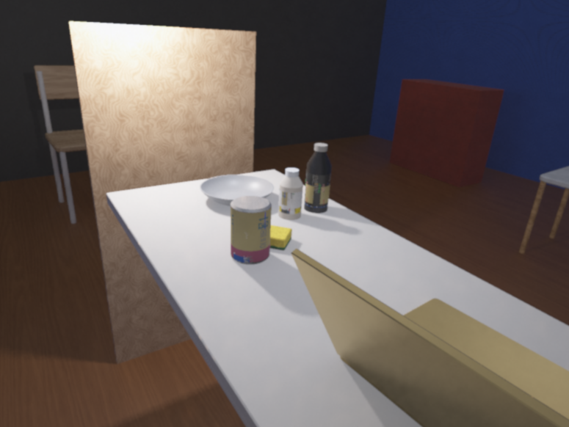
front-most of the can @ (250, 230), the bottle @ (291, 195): The can
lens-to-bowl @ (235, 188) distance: 110.4 cm
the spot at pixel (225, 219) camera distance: 94.1 cm
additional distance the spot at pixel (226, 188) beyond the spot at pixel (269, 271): 35.4 cm
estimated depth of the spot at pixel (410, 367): 36.9 cm
